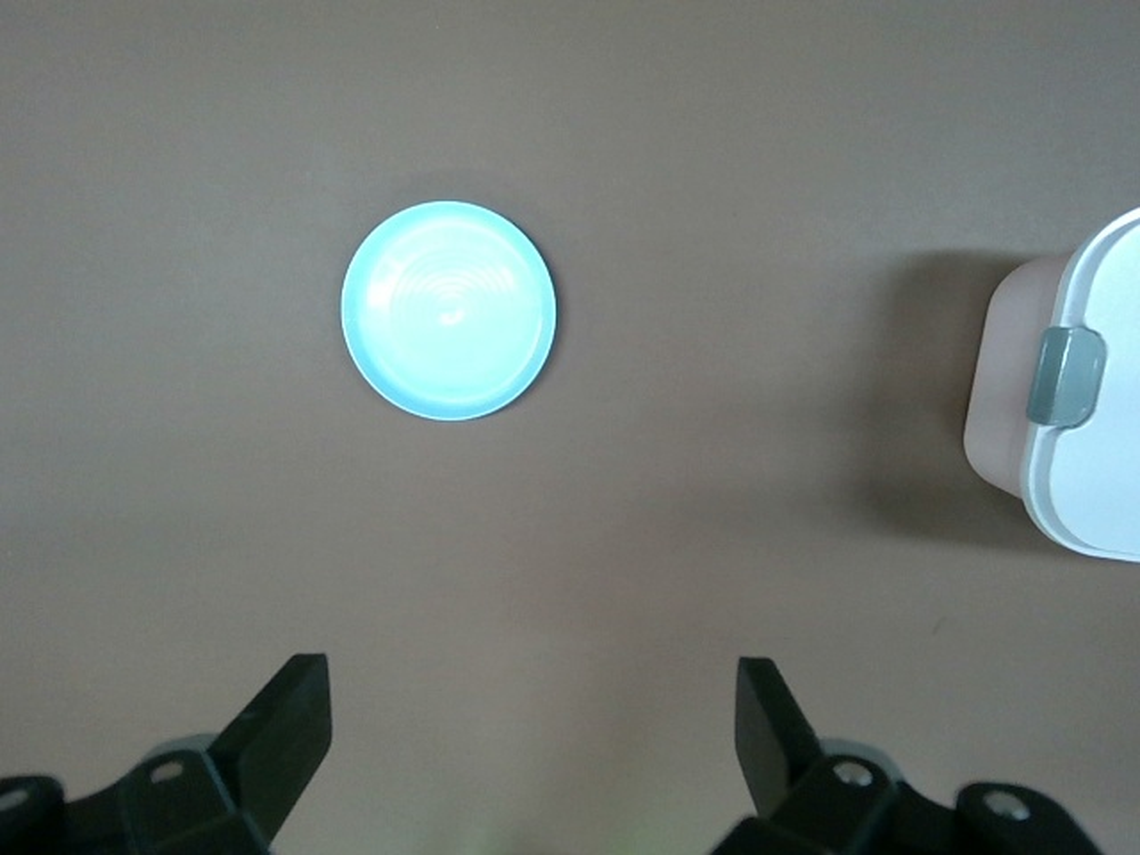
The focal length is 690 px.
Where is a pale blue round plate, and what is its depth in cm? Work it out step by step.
Location: (449, 289)
Edge pixels: (448, 202), (448, 419)
Size in the image = 419 − 202 = 217 px
Actual size ≈ 18.5 cm
Depth = focal length × actual size ÷ size in the image = 690 × 18.5 ÷ 217 = 58.8 cm
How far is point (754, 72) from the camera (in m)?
0.571
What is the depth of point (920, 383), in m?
0.607
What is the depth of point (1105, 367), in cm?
44.9
